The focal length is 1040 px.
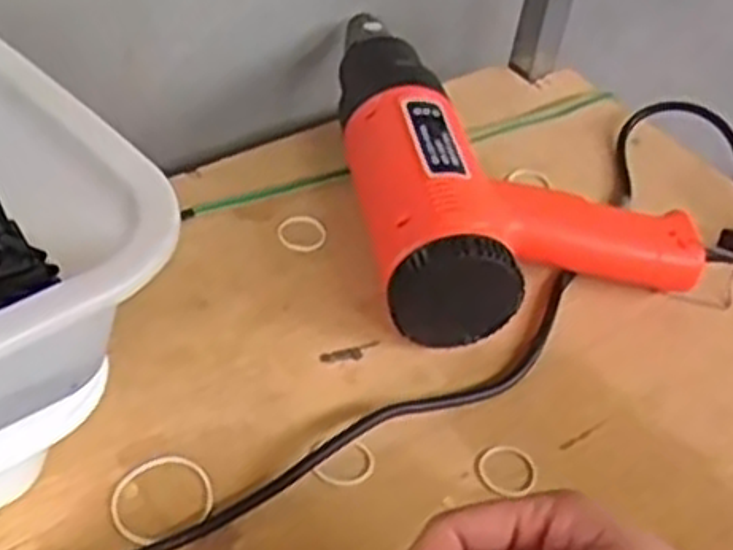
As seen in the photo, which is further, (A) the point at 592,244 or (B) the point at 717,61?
(B) the point at 717,61

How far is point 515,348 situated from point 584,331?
43 millimetres

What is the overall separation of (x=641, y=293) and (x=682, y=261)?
1.18 inches

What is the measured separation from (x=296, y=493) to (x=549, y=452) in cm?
12.9

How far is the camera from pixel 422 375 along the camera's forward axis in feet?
1.79

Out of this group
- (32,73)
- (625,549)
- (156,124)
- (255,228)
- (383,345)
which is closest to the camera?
(625,549)

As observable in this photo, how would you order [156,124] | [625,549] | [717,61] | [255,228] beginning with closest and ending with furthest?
[625,549], [255,228], [156,124], [717,61]

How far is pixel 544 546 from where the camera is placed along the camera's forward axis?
361mm

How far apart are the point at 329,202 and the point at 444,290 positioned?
0.13 m

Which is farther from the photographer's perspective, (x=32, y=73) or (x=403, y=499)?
(x=403, y=499)

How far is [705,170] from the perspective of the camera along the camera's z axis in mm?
715

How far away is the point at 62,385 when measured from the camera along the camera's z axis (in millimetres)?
386

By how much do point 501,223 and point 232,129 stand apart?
26.5cm

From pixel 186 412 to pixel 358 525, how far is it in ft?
0.34

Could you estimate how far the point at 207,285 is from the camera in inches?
22.65

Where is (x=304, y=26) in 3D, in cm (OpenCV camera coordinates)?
(-4.5, -17.9, 74.4)

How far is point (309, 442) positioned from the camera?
0.51m

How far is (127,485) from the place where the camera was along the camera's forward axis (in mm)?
474

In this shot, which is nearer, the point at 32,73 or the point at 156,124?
the point at 32,73

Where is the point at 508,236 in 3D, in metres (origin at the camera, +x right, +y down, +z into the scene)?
(0.078, -0.021, 0.571)

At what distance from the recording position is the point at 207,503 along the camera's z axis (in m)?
0.47

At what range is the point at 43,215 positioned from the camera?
0.44m

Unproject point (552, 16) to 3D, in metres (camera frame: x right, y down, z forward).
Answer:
(0.134, -0.186, 0.751)
